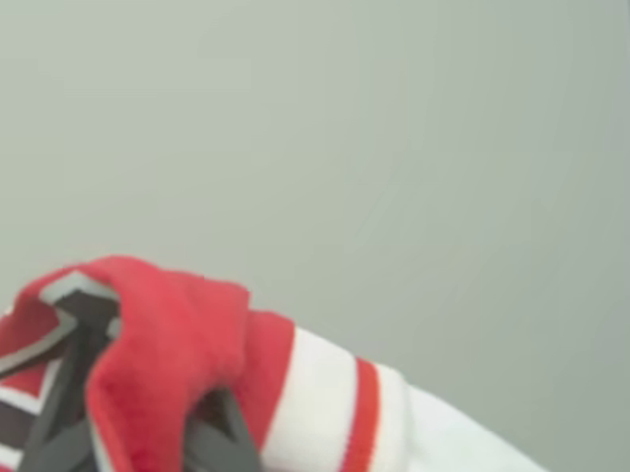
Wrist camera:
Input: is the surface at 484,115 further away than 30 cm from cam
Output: yes
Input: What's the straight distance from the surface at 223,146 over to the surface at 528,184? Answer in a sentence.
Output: The direct distance between the surface at 223,146 and the surface at 528,184 works out to 21.2 cm.
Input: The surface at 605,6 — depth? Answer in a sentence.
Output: From the look of it, the surface at 605,6 is 54.0 cm from the camera.
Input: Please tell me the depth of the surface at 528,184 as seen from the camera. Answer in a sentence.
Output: Looking through the camera, the surface at 528,184 is about 53.9 cm away.
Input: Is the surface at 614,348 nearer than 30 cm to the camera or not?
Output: no
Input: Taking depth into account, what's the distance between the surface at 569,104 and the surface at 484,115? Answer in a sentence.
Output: distance from the surface at 569,104 to the surface at 484,115 is roughly 5.7 cm
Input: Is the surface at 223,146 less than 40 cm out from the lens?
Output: no
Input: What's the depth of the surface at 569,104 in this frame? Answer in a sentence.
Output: The z-distance from the camera to the surface at 569,104 is 54.0 cm.
